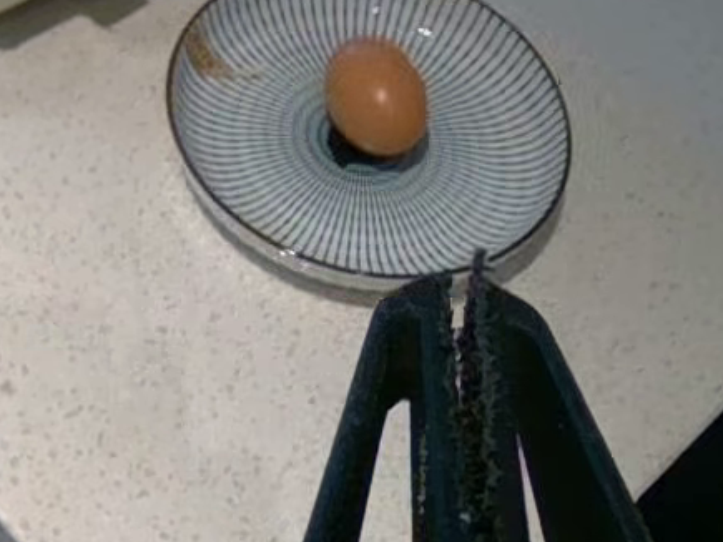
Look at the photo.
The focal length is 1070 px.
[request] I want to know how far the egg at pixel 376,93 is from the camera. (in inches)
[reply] 18.0 in.
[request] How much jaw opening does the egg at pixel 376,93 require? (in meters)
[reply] 0.043 m.
